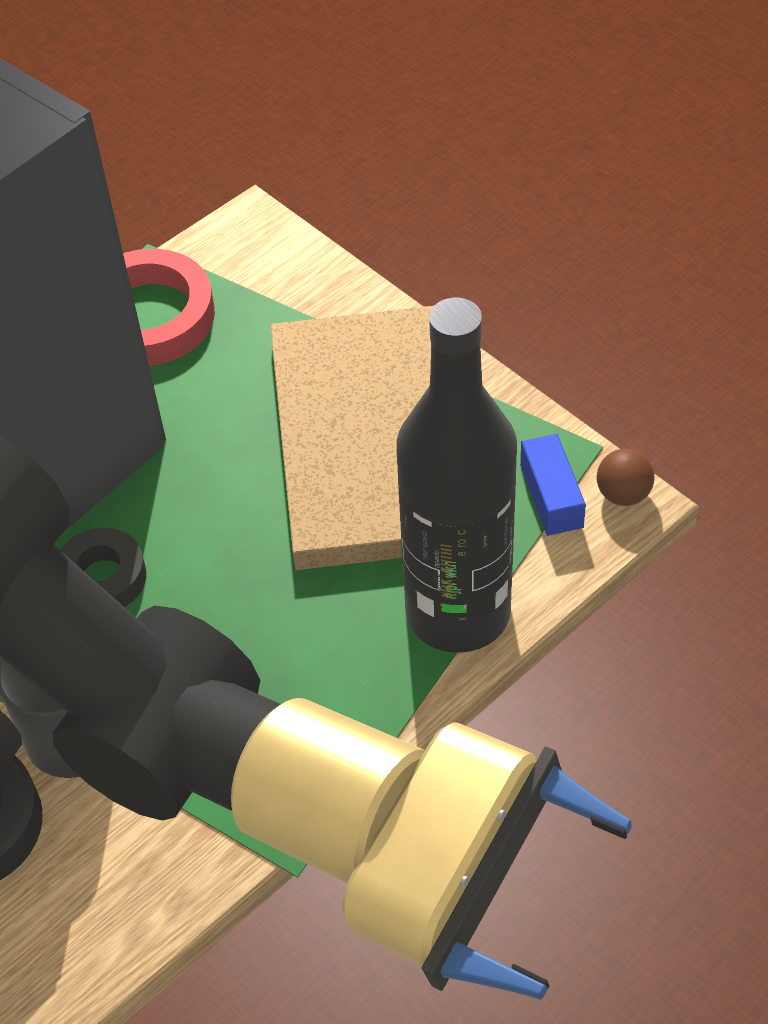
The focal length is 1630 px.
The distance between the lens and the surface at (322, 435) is 1.25m.
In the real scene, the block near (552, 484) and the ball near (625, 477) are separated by 0.05m, point to point.
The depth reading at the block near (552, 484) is 1.20m.
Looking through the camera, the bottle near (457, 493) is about 1.01m away.
